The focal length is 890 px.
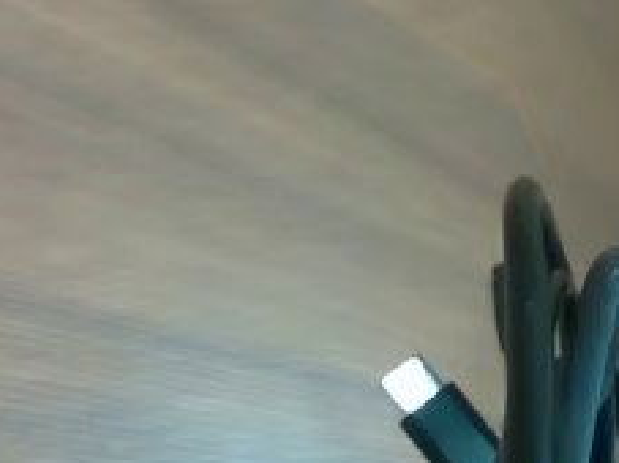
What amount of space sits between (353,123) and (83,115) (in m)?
0.10

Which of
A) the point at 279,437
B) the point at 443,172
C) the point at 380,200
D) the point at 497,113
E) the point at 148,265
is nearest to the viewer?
the point at 148,265

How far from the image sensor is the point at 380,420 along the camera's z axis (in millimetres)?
335

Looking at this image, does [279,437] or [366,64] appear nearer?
[279,437]

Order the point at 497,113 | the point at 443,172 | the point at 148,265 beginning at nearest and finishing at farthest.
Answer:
1. the point at 148,265
2. the point at 443,172
3. the point at 497,113

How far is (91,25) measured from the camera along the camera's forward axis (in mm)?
280

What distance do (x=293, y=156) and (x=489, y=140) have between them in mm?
115

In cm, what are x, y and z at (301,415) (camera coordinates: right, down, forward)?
(-0.2, 6.4, 31.2)

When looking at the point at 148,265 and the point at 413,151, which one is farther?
the point at 413,151

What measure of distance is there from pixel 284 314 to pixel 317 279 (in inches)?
0.76

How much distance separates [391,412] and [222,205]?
0.10 m

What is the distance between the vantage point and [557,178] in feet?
1.41

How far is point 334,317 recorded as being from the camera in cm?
32.6

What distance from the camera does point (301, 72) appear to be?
0.33 meters

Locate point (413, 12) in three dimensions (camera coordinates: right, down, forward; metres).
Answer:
(0.043, -0.089, 0.371)

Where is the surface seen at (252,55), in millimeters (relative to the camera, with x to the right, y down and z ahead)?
(-17, -58, 316)

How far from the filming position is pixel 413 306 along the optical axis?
1.163ft

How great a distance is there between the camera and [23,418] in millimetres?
253

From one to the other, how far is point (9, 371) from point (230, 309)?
0.233 ft

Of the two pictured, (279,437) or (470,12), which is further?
(470,12)

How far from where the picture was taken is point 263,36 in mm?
320

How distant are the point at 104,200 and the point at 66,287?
2.8 cm

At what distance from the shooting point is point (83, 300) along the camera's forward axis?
0.27 metres
